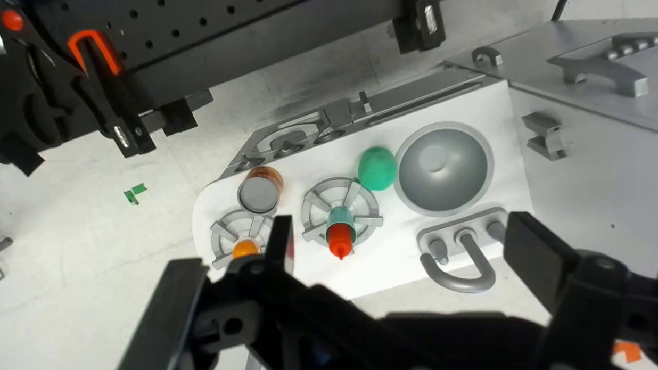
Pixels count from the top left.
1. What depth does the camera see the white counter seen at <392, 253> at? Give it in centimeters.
70.0 centimeters
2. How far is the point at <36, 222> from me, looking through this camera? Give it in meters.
1.298 meters
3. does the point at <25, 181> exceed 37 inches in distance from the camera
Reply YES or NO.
YES
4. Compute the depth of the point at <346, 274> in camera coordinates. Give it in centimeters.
71.9 centimeters
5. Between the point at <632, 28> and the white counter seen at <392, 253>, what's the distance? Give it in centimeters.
50.4 centimeters
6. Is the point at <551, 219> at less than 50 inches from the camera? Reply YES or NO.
YES
